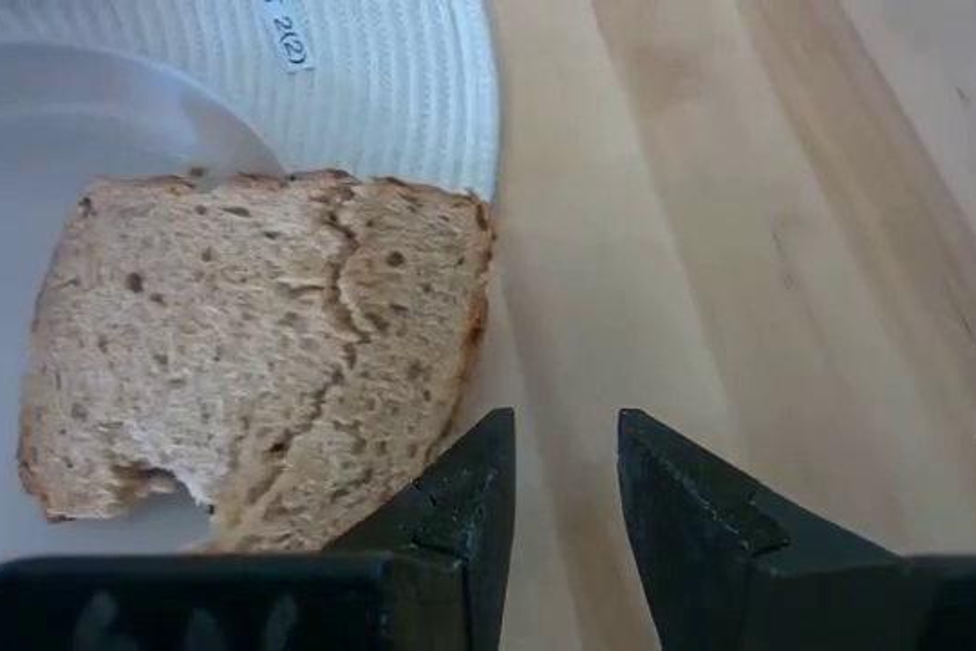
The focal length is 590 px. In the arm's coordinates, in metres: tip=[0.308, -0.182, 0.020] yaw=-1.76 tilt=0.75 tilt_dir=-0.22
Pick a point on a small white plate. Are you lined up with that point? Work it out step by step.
Small white plate: at (6, 216)
Going straight down, the gripper lands at: (557, 458)
Gap right in the image ≈ -0.142 m
Gap up in the image ≈ 0.062 m
Image right, in the arm's axes = (cos(yaw), sin(yaw)) = (cos(-1.76), sin(-1.76)) = (-0.188, -0.982)
Image up, in the arm's axes = (-sin(yaw), cos(yaw)) = (0.982, -0.188)
Move = gap right × image right + gap up × image up = -0.142 × (-0.188, -0.982) + 0.062 × (0.982, -0.188) = (0.088, 0.128) m
New position = tip + move = (0.308, -0.182) + (0.088, 0.128) = (0.396, -0.054) m
Distance to move = √(0.088² + 0.128²) = 0.155 m
Lined up (within 0.02 m)? 0.155 ≥ 0.02, so no
